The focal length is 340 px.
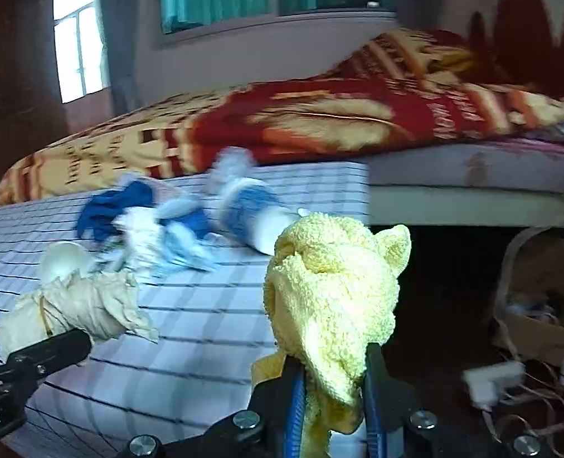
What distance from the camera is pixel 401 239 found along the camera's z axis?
130 mm

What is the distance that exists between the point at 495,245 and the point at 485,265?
79mm

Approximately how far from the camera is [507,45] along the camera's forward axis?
3.553 ft

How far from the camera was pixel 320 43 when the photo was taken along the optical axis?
6.116 ft

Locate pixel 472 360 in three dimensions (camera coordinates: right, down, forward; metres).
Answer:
(0.442, 0.304, 0.669)

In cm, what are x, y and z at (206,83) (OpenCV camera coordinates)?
(-51.6, -95.5, 207.7)

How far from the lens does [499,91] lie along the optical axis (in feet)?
2.086

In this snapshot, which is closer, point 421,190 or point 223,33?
point 421,190

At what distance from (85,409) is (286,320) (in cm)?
24.1

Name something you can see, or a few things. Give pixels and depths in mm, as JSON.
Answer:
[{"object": "knotted yellow towel", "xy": [333, 294], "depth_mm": 102}]

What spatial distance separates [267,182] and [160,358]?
390mm

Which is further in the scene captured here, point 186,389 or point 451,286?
point 451,286

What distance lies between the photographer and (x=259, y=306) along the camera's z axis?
0.974 feet

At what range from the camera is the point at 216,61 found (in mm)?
2014

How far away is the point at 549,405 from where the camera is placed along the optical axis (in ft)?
1.615

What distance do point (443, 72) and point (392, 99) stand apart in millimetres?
723

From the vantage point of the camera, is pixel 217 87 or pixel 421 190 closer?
pixel 421 190

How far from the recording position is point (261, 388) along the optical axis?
0.297ft
